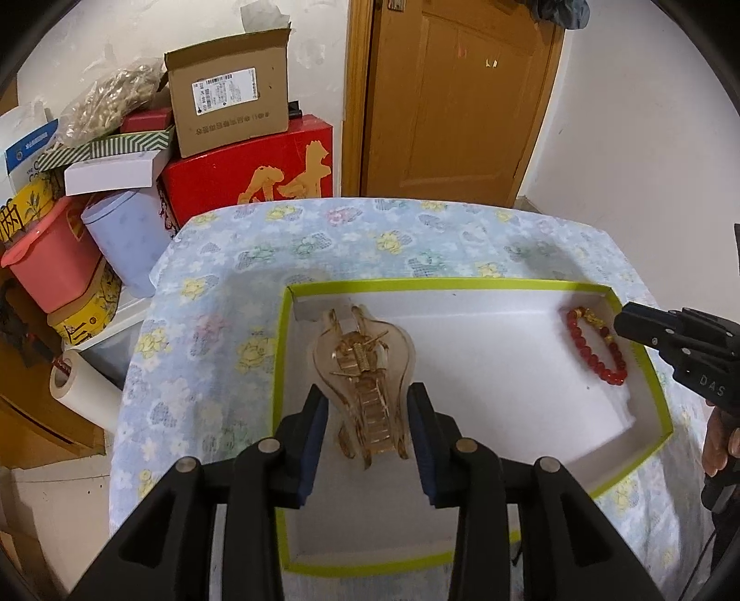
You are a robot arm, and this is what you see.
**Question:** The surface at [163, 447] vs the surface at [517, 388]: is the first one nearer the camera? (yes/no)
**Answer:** yes

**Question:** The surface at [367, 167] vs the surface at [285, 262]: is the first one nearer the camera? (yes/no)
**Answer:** no

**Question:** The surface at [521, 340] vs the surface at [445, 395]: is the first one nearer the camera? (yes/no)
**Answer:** no

